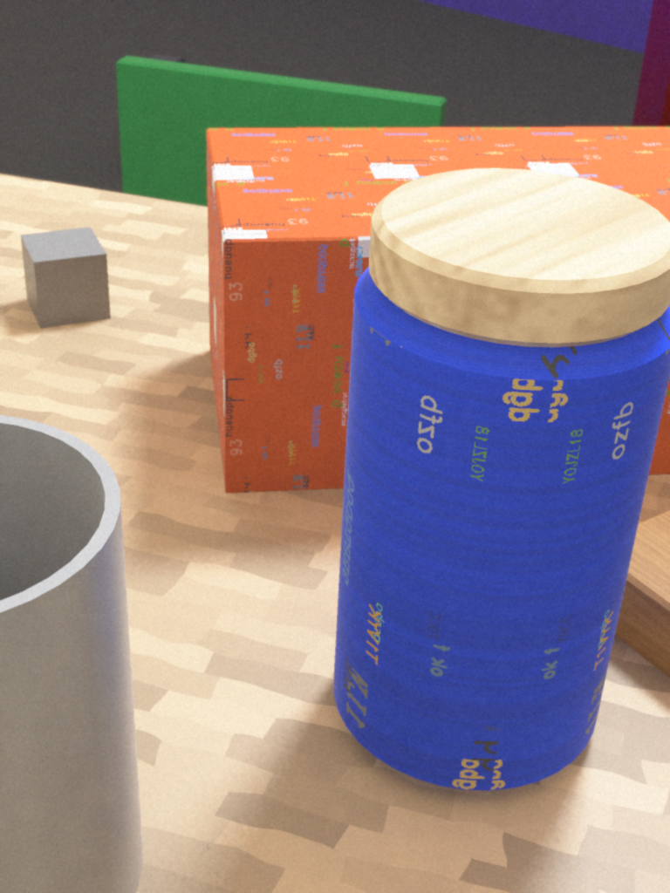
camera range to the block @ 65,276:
52.5 centimeters
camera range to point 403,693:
30.6 centimeters
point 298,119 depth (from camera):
182.0 centimeters
